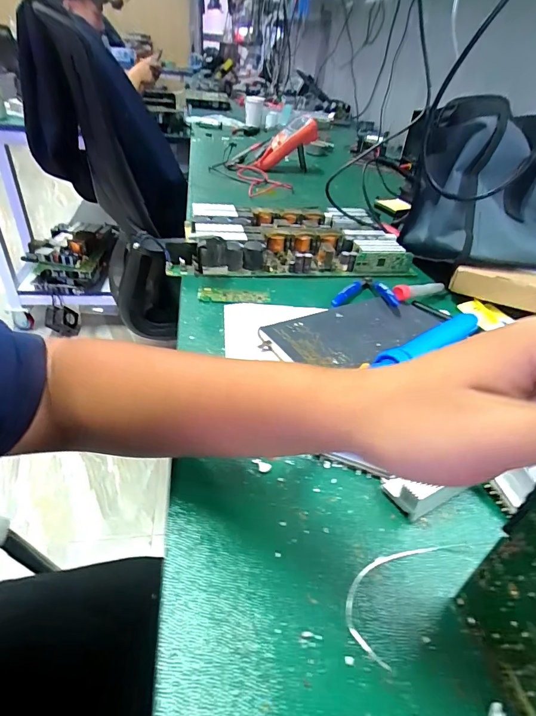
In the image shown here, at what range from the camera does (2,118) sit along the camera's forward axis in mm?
1311

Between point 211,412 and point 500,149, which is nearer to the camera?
point 211,412

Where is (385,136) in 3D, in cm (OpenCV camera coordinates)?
(33.5, -63.2, 114.1)

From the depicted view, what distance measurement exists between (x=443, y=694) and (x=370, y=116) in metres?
1.973

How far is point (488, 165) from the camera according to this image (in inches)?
21.58

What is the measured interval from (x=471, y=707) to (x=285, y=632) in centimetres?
9.8

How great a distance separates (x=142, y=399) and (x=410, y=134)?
117.1 cm

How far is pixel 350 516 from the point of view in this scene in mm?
280

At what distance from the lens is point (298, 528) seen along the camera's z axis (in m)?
0.271

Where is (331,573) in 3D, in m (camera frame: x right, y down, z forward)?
(0.040, 0.134, 0.248)

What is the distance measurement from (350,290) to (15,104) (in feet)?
4.931

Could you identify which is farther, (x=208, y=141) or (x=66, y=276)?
(x=66, y=276)

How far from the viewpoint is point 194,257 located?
550 mm

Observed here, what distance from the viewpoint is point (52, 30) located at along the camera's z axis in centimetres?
75.3

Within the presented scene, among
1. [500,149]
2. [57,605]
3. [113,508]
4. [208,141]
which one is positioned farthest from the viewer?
[208,141]

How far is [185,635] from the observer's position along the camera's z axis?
0.215m

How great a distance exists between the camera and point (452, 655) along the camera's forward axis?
0.722 feet

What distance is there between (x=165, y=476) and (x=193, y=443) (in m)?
0.962

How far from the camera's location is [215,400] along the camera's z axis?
0.233 metres

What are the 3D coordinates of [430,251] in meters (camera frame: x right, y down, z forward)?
(0.243, -0.159, 0.598)

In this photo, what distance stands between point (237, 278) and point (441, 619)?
0.435 m

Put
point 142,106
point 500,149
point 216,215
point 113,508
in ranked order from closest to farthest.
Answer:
point 500,149, point 216,215, point 142,106, point 113,508

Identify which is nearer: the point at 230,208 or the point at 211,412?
the point at 211,412
